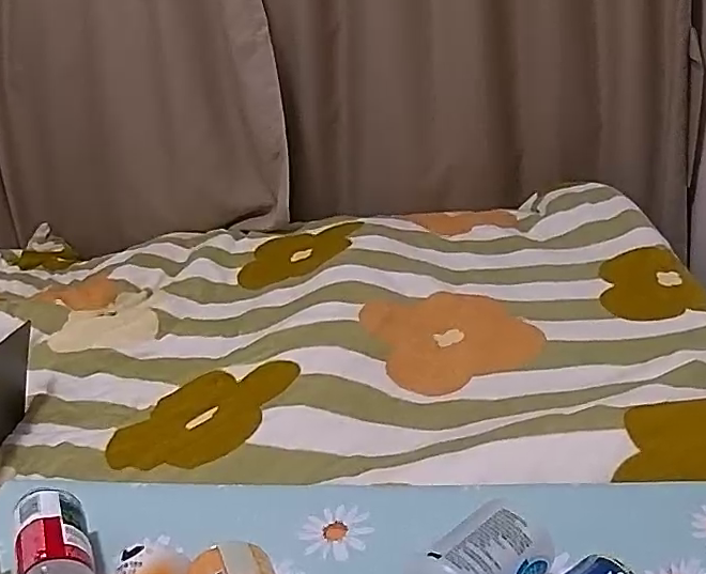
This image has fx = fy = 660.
Q1. Estimate depth: the point at (226,184).
A. 1.62 m
B. 5.86 m
C. 0.85 m
D. 3.08 m
A1. A. 1.62 m

Q2. What depth does the camera see the point at (642,119) at?
A. 2.22 m
B. 1.46 m
A2. B. 1.46 m

Q3. At what distance from the camera does the point at (89,51) appear?
A. 2.64 m
B. 4.47 m
C. 0.92 m
D. 1.56 m
A3. D. 1.56 m

Q4. Please tell me the depth of the point at (540,141) as seen from the camera.
A. 1.61 m
B. 1.13 m
A4. A. 1.61 m

Q5. Quick one: depth of the point at (242,360)?
A. 1.06 m
B. 0.51 m
C. 2.19 m
D. 0.25 m
A5. A. 1.06 m

Q6. What is the depth value of the point at (224,336)?
A. 0.63 m
B. 1.17 m
A6. B. 1.17 m

